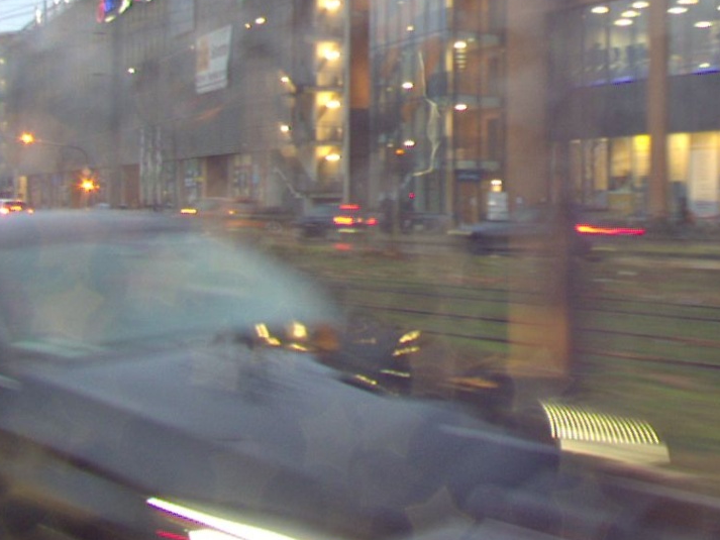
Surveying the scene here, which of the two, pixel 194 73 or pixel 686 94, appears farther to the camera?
pixel 194 73

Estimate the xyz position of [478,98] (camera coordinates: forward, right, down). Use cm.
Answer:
(4949, 599, -835)

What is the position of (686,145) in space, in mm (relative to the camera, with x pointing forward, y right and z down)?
(40633, 13608, -4981)

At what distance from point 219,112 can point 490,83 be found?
2489 centimetres

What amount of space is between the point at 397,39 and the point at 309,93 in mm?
35096

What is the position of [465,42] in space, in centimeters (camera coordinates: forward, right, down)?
(4943, 533, -1108)

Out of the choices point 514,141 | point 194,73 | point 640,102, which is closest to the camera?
point 640,102

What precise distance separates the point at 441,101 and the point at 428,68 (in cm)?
191

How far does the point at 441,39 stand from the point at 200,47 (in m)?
28.0

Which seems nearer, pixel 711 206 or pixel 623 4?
pixel 711 206

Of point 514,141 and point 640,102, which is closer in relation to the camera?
point 640,102

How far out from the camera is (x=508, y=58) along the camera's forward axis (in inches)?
1962

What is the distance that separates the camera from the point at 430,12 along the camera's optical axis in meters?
52.8

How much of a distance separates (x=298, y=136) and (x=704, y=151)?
88.8ft

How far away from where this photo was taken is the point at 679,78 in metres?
40.7

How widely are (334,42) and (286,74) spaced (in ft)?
11.9

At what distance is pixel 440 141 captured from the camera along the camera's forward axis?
4938 centimetres

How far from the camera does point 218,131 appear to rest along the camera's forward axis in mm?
70868

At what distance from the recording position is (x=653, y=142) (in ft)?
136

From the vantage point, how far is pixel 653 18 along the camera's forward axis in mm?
41264

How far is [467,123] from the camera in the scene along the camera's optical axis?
53.2 meters

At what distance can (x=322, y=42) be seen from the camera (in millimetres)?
60038

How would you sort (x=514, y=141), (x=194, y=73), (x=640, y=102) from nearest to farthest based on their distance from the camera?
(x=640, y=102) < (x=514, y=141) < (x=194, y=73)
